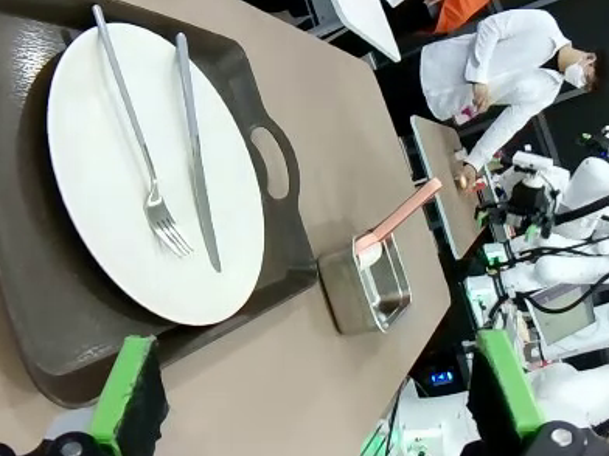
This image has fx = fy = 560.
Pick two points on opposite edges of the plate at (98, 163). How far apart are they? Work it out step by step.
Real span ≈ 25.1 cm
Opposite edges: (84, 32), (226, 317)
Span in the image = √((226 - 84)² + (317 - 32)²) = 318 px
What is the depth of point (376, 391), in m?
0.720
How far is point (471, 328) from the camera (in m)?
2.140
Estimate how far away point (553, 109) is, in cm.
468.7
